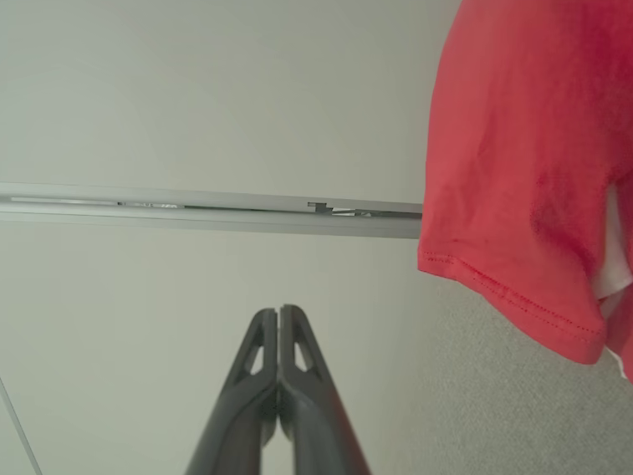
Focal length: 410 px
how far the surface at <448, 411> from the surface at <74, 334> 0.512 metres
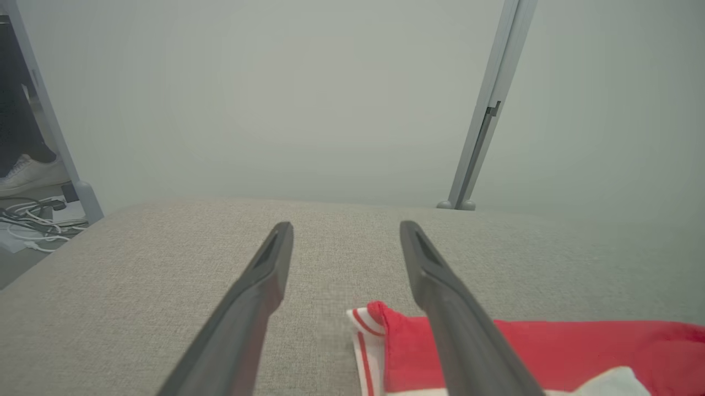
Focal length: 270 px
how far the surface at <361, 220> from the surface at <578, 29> 0.655 metres
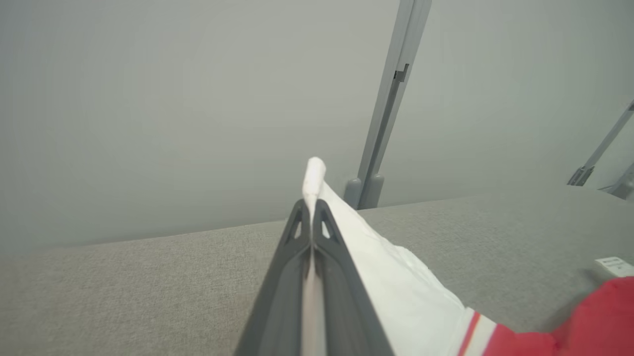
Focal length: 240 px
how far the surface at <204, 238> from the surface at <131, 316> 0.086 metres
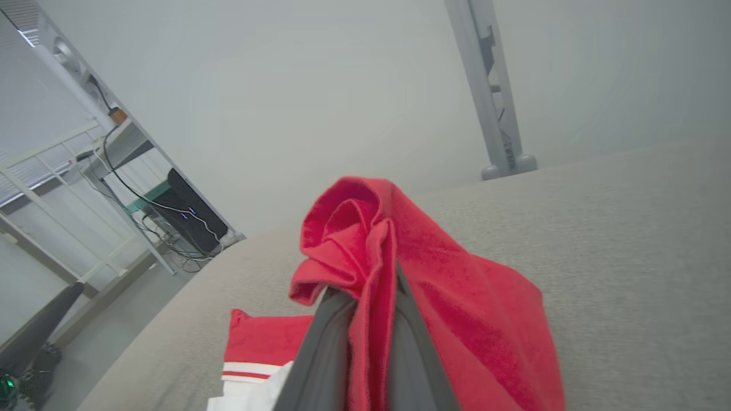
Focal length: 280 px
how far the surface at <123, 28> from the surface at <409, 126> 0.822 metres
